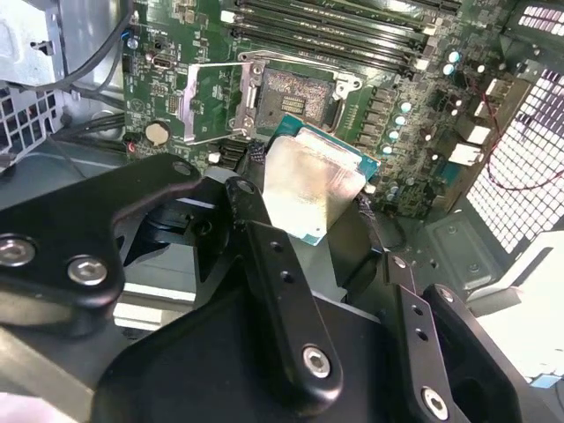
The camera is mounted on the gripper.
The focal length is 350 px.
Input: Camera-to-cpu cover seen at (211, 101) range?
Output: Maybe 29.9 cm.
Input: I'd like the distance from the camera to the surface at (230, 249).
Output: 9.3 cm, roughly.
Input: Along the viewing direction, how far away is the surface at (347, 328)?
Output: The surface at (347, 328) sits about 8.1 cm away.
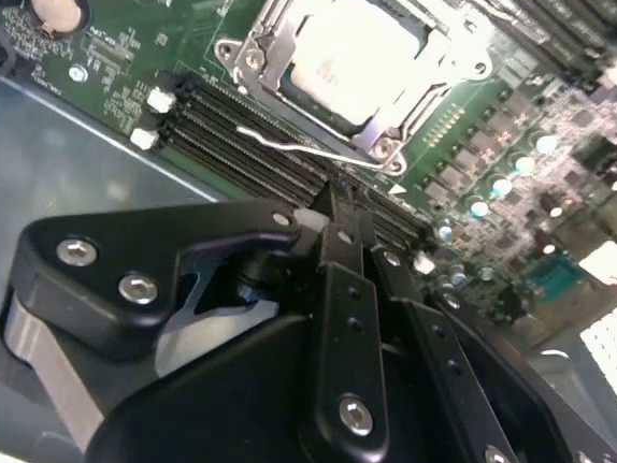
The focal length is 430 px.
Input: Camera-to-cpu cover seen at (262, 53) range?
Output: Maybe 17.8 cm.
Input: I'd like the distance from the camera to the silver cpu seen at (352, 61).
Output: 17.5 cm, roughly.
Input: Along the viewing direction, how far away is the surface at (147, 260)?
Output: The surface at (147, 260) sits about 7.7 cm away.
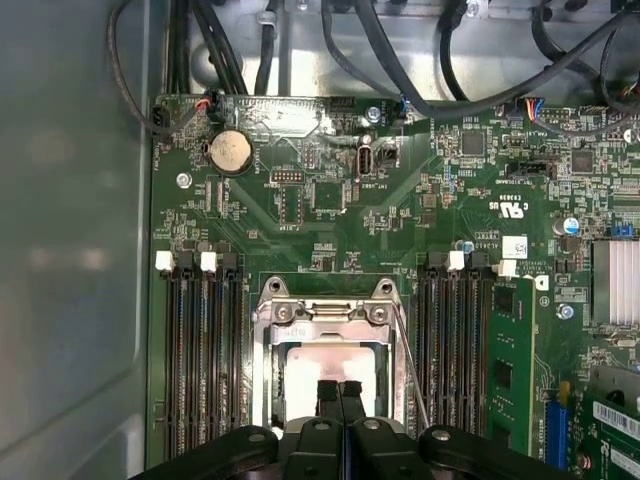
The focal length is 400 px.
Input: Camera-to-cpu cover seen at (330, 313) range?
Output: Maybe 19.3 cm.
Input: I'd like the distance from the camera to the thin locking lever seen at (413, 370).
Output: 19.7 cm, roughly.
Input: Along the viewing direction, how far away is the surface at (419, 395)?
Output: The surface at (419, 395) sits about 19.6 cm away.
